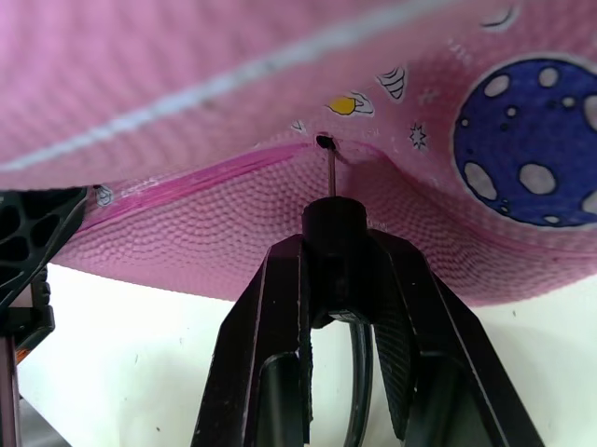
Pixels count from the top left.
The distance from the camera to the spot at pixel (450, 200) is 8.1 cm.
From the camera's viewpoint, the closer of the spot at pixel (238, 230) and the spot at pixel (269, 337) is the spot at pixel (269, 337).
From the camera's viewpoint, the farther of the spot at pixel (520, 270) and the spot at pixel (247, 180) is the spot at pixel (247, 180).
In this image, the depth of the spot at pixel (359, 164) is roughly 10.1 cm.
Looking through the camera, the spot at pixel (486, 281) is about 8.7 cm away.
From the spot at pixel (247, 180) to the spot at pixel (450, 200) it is 5.5 cm.
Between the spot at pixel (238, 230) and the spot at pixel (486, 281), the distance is 6.8 cm.
